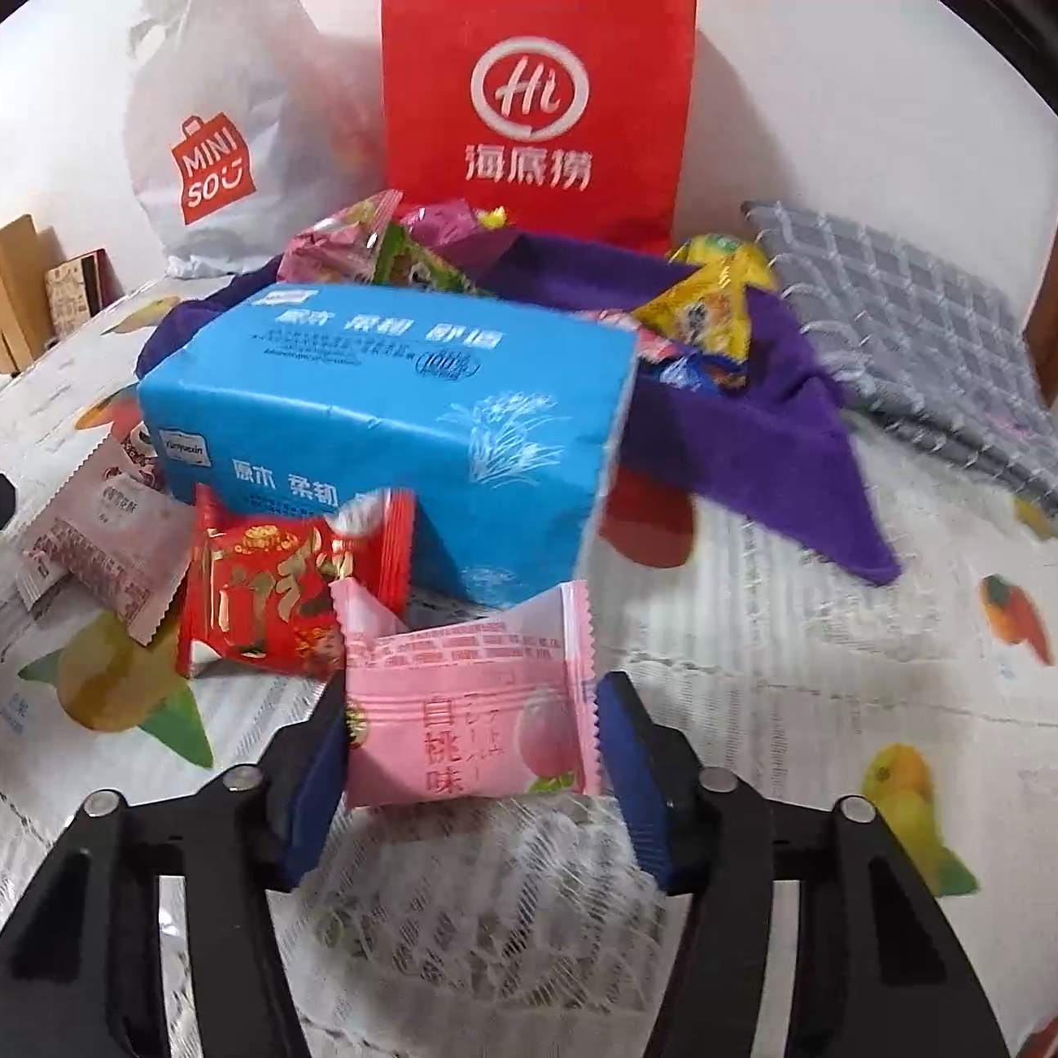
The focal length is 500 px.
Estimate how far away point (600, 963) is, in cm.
8.2
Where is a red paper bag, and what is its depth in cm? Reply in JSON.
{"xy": [581, 145], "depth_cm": 26.1}
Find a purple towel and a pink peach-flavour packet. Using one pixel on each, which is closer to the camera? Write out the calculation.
Purple towel: at (771, 453), depth ≈ 16.3 cm
Pink peach-flavour packet: at (486, 706), depth ≈ 10.5 cm
Comparison: 10.5 < 16.3
Answer: pink peach-flavour packet
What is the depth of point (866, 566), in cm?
15.6
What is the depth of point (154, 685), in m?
0.12
